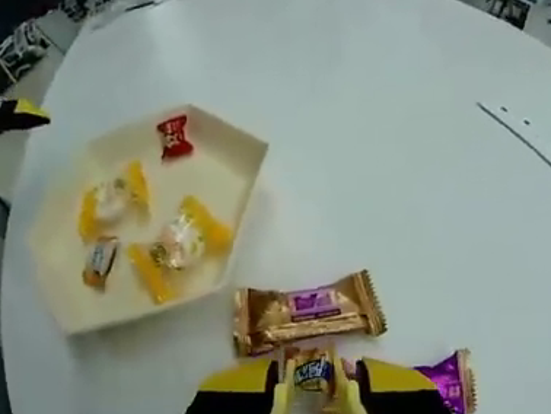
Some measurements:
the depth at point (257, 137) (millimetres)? 230 millimetres
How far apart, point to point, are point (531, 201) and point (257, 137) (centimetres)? 24.9 centimetres
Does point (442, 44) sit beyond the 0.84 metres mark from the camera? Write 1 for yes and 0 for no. 0
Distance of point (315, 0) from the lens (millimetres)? 635 millimetres
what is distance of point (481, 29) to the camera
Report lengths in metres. 0.517 metres
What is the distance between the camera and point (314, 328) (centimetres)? 15.6 centimetres
